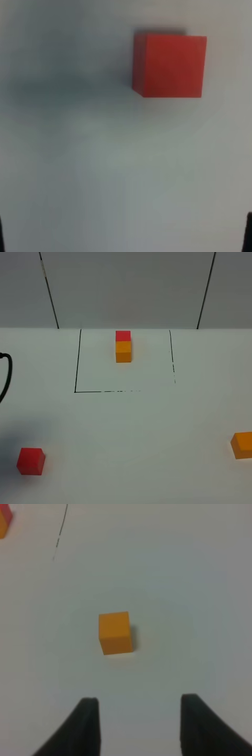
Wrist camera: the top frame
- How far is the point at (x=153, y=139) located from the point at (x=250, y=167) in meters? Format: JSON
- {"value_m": 0.108}
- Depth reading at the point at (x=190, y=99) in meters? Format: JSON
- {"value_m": 0.283}
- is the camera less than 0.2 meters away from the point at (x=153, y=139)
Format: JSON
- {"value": false}
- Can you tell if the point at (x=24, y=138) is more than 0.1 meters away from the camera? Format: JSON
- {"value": true}
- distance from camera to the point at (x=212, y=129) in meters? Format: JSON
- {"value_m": 0.295}
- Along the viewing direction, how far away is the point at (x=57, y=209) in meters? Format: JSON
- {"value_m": 0.288}
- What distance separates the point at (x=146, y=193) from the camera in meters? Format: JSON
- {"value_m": 0.300}
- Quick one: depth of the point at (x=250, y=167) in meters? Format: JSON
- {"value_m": 0.313}
